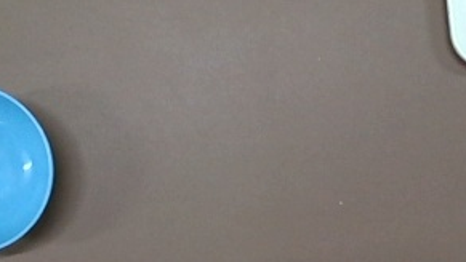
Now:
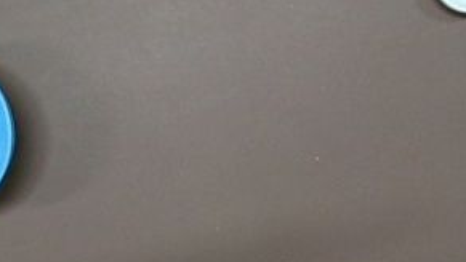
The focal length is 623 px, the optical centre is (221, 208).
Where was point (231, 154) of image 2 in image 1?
[258, 196]
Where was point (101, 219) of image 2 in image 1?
[132, 256]
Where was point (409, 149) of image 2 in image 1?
[429, 196]
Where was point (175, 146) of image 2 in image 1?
[205, 187]
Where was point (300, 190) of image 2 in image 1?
[323, 233]
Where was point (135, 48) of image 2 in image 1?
[170, 95]
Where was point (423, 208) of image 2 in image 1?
[442, 253]
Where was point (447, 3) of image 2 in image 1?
out of view
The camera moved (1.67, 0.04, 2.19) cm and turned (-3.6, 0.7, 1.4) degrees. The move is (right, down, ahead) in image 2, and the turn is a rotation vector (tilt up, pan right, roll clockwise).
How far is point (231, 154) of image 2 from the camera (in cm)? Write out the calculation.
Match in image 1: (258, 196)
Lens distortion: small
Without the rotation = (258, 196) rotated by (3.6, -0.7, -1.4) degrees = (250, 156)
Disparity in x = 250 − 231 = 19 px
Pixels from centre = 250 − 221 = 29 px
Depth = (focal length × move right − pixels from centre × move ahead) ÷ disparity = (623 × 1.67 − 29 × 2.19) ÷ 19 = (1040.41 − 63.51) ÷ 19 = 976.9 ÷ 19 = 51.4 cm
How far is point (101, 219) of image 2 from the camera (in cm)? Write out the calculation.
Match in image 1: (132, 256)
Lens distortion: small
Without the rotation = (132, 256) rotated by (3.6, -0.7, -1.4) degrees = (125, 219)
Disparity in x = 125 − 101 = 24 px
Pixels from centre = 125 − 221 = -96 px
Depth = (focal length × move right − pixels from centre × move ahead) ÷ disparity = (623 × 1.67 − (-96) × 2.19) ÷ 24 = (1040.41 − (-210.24)) ÷ 24 = 1250.65 ÷ 24 = 52.1 cm
